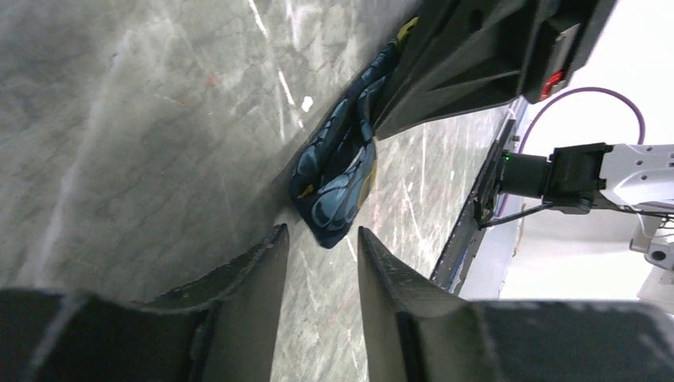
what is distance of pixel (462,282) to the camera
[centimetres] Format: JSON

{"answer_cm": 47.2}

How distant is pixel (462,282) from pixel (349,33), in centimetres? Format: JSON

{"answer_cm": 39.7}

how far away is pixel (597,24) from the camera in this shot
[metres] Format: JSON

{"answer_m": 0.141}

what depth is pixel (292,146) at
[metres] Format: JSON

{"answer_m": 0.158}

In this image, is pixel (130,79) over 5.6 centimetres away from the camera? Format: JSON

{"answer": true}

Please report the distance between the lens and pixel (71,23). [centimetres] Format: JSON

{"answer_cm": 8.5}

